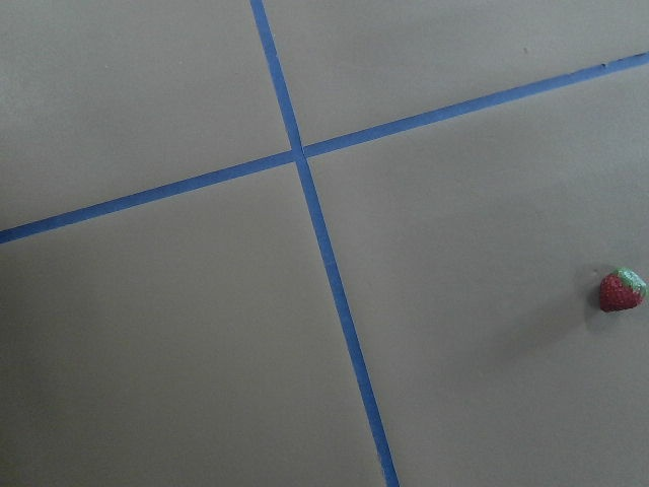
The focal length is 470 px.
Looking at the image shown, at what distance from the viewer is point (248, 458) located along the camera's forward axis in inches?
14.72

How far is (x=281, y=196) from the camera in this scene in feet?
1.264

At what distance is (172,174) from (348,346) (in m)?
0.200

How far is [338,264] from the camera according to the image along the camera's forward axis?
0.383 meters

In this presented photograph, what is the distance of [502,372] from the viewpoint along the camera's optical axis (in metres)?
0.379

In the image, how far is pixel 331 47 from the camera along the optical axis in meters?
0.393

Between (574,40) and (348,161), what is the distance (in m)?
0.217

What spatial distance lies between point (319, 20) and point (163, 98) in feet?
0.476

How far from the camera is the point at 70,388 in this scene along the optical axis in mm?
375

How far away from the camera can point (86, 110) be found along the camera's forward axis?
388 millimetres

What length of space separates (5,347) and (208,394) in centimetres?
16.7

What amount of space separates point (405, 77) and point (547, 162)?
0.448 ft

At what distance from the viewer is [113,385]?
376mm

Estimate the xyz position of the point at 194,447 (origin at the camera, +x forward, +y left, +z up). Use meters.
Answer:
(0.374, 0.104, -0.160)

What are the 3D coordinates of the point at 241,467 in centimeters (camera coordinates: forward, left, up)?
(37.3, 6.6, -17.5)

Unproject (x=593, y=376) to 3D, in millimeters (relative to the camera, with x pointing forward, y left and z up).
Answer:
(379, -217, -105)

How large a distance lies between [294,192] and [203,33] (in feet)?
0.502

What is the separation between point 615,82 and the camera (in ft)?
1.287
